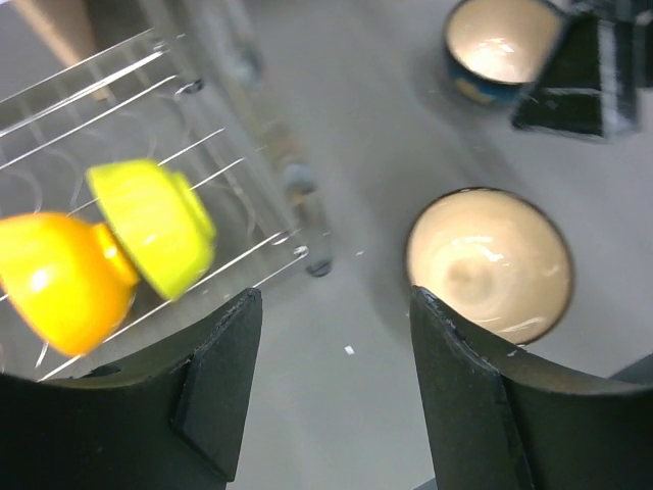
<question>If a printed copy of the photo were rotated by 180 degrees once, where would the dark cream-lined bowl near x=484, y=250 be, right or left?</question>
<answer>Left</answer>
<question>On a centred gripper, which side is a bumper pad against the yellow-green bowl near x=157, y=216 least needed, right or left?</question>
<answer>Right</answer>
